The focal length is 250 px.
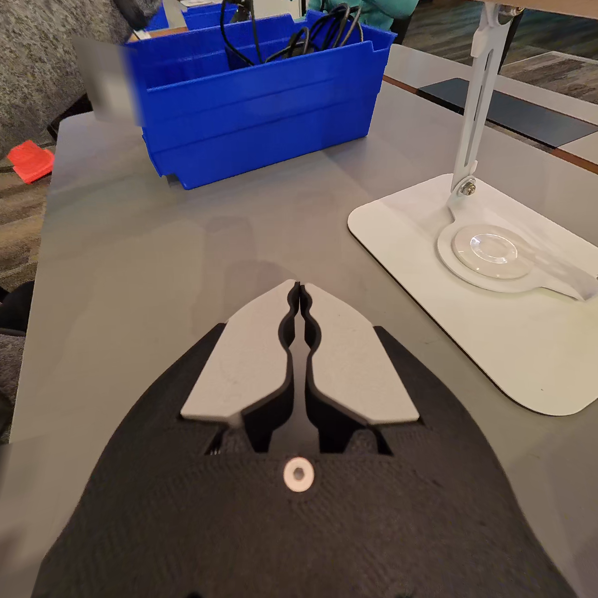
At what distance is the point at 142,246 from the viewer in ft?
0.846

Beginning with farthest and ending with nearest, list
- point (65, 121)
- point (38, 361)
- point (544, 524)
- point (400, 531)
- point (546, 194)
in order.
point (65, 121)
point (546, 194)
point (38, 361)
point (544, 524)
point (400, 531)

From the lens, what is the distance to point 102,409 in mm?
169

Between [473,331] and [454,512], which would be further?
[473,331]

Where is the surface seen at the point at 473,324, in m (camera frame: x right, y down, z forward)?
(0.129, 0.018, 0.184)

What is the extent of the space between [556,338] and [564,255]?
0.293ft

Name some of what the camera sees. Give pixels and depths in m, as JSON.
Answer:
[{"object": "grey table", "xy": [161, 258], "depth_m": 0.247}]

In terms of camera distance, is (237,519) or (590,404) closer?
(237,519)

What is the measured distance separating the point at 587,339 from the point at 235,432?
241 mm

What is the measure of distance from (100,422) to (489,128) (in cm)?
54.4

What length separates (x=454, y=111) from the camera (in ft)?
1.339

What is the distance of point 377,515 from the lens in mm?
45

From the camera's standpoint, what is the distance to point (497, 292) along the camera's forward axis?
19.8 cm

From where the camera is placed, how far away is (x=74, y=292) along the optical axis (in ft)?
0.749

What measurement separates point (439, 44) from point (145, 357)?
4.566 m

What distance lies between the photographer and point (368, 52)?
270 millimetres

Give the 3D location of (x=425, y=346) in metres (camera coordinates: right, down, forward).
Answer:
(0.091, 0.034, 0.181)

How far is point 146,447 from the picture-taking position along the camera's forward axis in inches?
2.28
